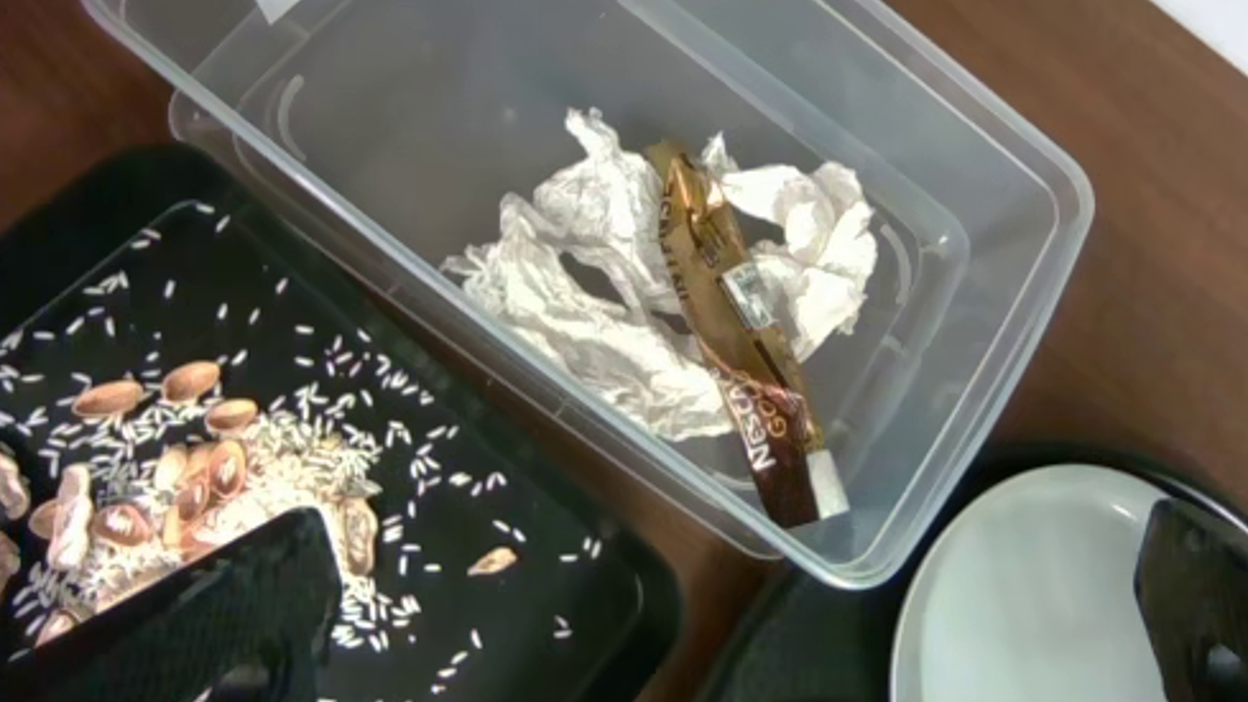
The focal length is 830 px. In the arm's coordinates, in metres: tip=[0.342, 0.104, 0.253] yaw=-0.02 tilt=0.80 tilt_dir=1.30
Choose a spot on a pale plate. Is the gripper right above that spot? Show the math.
Pale plate: at (1024, 639)
Spot straight below the gripper: (582, 528)
Offset right in the image ≈ 0.198 m
Offset up in the image ≈ -0.046 m
Image right, in the arm's axes = (cos(yaw), sin(yaw)) = (cos(-0.02), sin(-0.02)) = (1.000, -0.020)
Image up, in the arm's axes = (-sin(yaw), cos(yaw)) = (0.020, 1.000)
Move = offset right * image right + offset up * image up = 0.198 * (1.000, -0.020) + (-0.046) * (0.020, 1.000) = (0.197, -0.050) m
Target = tip + move = (0.342, 0.104) + (0.197, -0.050) = (0.539, 0.054) m
Length of the move = sqrt(0.197^2 + (-0.050)^2) = 0.203 m
Lined up (within 0.02 m)? 0.203 >= 0.02, so no
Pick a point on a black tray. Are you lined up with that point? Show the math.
Black tray: at (156, 218)
Spot straight below the gripper: (582, 528)
Offset right in the image ≈ -0.176 m
Offset up in the image ≈ 0.116 m
Image right, in the arm's axes = (cos(yaw), sin(yaw)) = (cos(-0.02), sin(-0.02)) = (1.000, -0.020)
Image up, in the arm's axes = (-sin(yaw), cos(yaw)) = (0.020, 1.000)
Move = offset right * image right + offset up * image up = -0.176 * (1.000, -0.020) + 0.116 * (0.020, 1.000) = (-0.174, 0.120) m
Target = tip + move = (0.342, 0.104) + (-0.174, 0.120) = (0.168, 0.224) m
Length of the move = sqrt((-0.174)^2 + 0.120^2) = 0.211 m
Lined up (within 0.02 m)? 0.211 >= 0.02, so no
